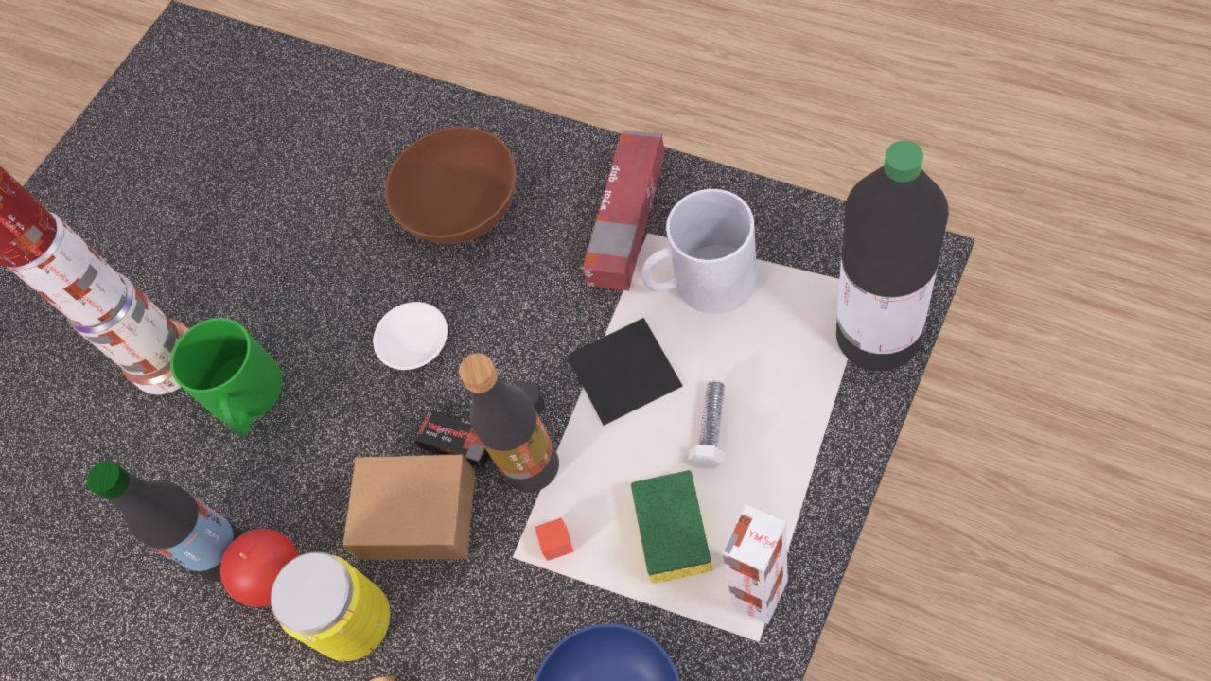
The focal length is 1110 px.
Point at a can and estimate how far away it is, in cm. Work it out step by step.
Position in the image: (134, 334)
Opposite edges: (105, 353), (153, 303)
Size in pixels = √((153 − 105)² + (353 − 303)²) = 69 px
Actual size ≈ 7.2 cm
Distance from the camera = focal length × actual size / size in pixels = 1110 × 7.2 / 69 = 115.8 cm
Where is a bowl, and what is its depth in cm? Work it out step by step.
Position in the image: (410, 336)
Opposite edges: (383, 362), (436, 309)
Size in pixels = √((436 − 383)² + (362 − 309)²) = 75 px
Actual size ≈ 8.3 cm
Distance from the camera = focal length × actual size / size in pixels = 1110 × 8.3 / 75 = 122.8 cm
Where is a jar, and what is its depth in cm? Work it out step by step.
Position in the image: (330, 606)
Opposite edges: (305, 643), (355, 569)
Size in pixels = √((355 − 305)² + (643 − 569)²) = 89 px
Actual size ≈ 7.8 cm
Distance from the camera = focal length × actual size / size in pixels = 1110 × 7.8 / 89 = 97.3 cm
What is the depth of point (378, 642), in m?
1.088
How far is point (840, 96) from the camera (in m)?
2.230
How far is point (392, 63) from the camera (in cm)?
245.3
